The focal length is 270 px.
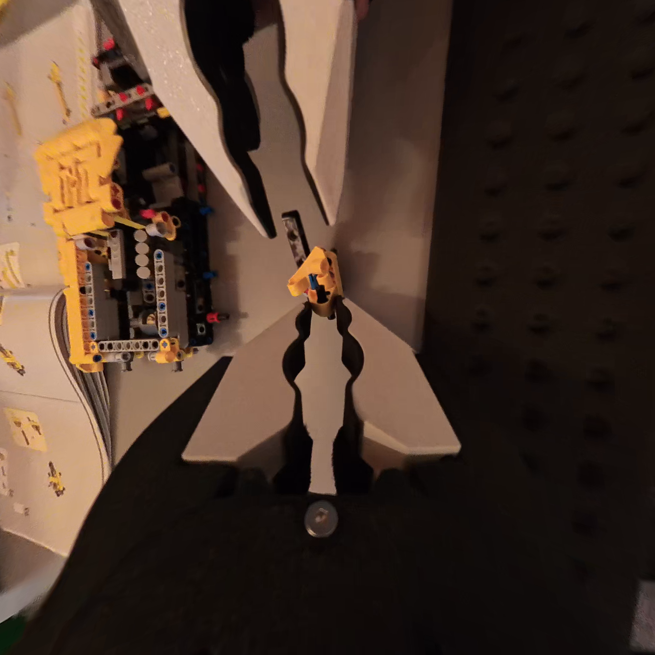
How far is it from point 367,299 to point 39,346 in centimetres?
26.9

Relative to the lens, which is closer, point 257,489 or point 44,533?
point 257,489

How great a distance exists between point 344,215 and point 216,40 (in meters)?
0.096

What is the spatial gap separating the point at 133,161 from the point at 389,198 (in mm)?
176

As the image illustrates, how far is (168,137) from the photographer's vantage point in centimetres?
20.7

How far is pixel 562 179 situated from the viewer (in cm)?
12.1

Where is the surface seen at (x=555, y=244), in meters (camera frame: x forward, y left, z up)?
(0.123, -0.102, 0.037)

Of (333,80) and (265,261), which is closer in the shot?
(333,80)

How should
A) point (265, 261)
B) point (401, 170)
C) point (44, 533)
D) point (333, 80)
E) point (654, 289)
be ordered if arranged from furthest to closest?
1. point (44, 533)
2. point (265, 261)
3. point (401, 170)
4. point (654, 289)
5. point (333, 80)

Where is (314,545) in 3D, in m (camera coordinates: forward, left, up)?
(0.046, 0.002, -0.037)

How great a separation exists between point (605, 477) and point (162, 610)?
0.167 m

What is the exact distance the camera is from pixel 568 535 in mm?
124

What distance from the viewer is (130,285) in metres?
0.185

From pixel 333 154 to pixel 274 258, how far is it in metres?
0.100

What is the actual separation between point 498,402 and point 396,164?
5.59 inches

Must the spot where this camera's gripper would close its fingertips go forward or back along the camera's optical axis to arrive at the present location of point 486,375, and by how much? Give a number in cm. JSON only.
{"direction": "back", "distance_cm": 1.9}

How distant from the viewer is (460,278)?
5.38 inches

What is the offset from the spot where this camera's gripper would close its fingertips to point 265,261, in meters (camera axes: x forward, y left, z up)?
(0.042, 0.044, 0.033)

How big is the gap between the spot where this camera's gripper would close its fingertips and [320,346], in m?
0.041

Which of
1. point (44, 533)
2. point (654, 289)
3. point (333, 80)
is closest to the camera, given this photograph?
point (333, 80)

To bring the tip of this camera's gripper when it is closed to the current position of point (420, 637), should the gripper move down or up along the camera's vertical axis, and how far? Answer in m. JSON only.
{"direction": "down", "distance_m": 0.057}

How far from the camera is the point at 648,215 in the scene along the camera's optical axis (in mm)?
112

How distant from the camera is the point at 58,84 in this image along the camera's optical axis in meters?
0.258

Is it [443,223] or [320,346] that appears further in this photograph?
[320,346]

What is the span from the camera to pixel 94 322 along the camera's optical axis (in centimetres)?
19.6

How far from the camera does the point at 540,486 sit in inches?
5.00

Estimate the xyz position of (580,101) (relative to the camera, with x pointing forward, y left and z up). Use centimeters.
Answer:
(11.8, -10.9, 9.7)
